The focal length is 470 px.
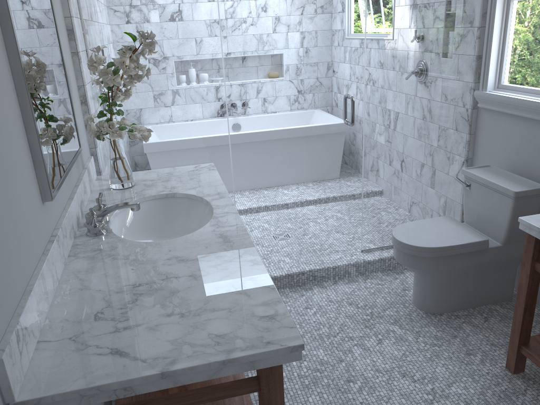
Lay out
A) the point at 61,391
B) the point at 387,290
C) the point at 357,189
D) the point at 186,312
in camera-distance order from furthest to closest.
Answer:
the point at 357,189 > the point at 387,290 > the point at 186,312 > the point at 61,391

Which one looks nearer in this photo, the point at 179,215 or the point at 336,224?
the point at 179,215

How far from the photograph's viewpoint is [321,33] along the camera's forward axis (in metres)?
6.75

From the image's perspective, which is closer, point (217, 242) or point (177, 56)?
point (217, 242)

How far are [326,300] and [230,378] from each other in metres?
0.98

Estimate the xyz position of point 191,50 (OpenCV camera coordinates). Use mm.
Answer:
(-1091, -2098, 6472)

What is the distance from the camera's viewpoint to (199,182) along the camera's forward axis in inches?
89.6

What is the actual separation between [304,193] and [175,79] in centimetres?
248

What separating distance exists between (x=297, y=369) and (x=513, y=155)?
1727mm

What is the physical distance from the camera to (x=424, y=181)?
5.55 metres

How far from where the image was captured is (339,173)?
6.19m

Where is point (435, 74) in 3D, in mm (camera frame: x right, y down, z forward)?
(1951, -1515, 5519)

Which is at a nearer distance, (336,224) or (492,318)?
(492,318)

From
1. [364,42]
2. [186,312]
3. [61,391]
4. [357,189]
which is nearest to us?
[61,391]

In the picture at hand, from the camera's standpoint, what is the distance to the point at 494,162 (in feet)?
9.40

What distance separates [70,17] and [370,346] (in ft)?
7.25

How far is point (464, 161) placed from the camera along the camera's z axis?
308 centimetres

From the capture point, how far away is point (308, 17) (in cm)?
673

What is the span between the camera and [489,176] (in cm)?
261

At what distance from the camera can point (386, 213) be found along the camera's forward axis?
560 centimetres

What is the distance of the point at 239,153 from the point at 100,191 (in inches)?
139

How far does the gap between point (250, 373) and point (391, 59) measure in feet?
15.5

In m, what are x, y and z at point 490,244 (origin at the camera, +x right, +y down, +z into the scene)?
(1.19, 0.23, 2.53)
